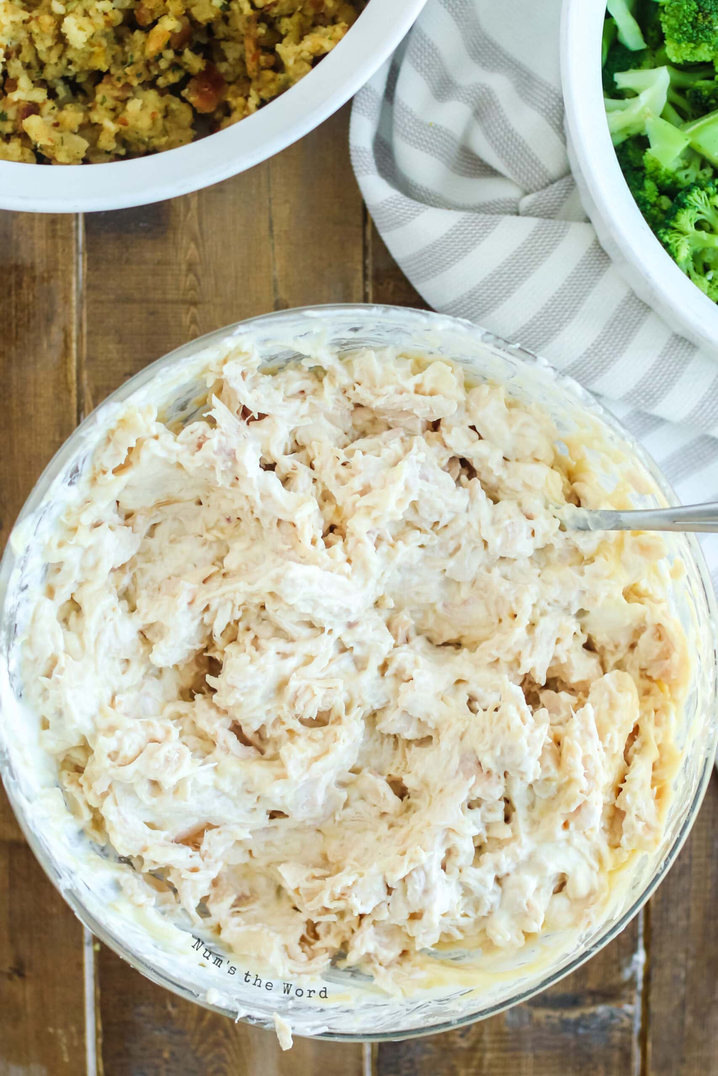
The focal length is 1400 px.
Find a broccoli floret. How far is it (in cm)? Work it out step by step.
Pixel: (643, 184)
Endpoints: (623, 142), (661, 227)
Span in the image = √((661 − 623)² + (227 − 142)²) = 93 px
Actual span ≈ 3.0 cm
Distance = focal length × actual span / span in the image = 1400 × 3.0 / 93 = 45.2 cm
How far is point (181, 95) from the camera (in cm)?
44.4
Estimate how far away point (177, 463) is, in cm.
42.9
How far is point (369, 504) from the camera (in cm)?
42.1
